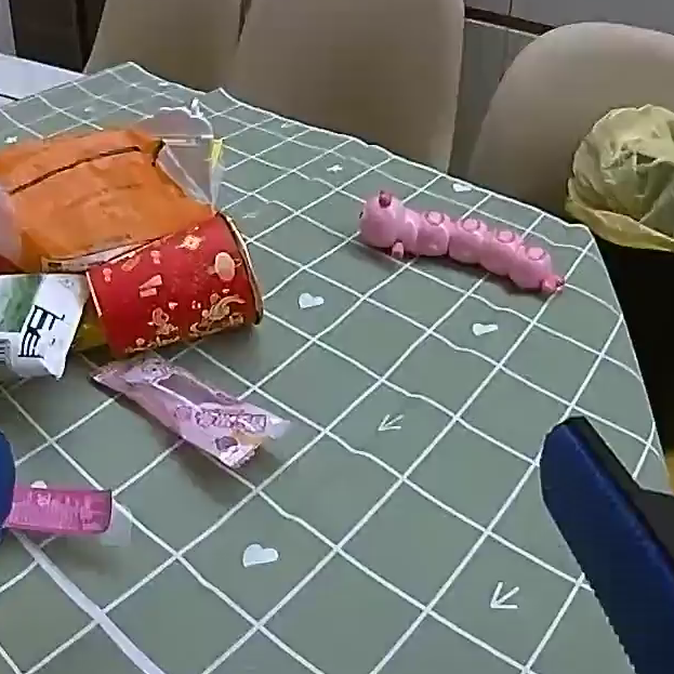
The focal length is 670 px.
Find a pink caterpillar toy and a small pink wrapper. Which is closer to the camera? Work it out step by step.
Pink caterpillar toy: pixel (392, 227), depth ≈ 43.6 cm
Small pink wrapper: pixel (206, 418), depth ≈ 30.6 cm
Comparison: 30.6 < 43.6
Closer to the camera: small pink wrapper
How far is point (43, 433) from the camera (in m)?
0.317
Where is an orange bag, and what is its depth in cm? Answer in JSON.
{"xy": [86, 198], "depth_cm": 38.7}
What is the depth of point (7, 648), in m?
0.216
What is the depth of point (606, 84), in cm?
59.8
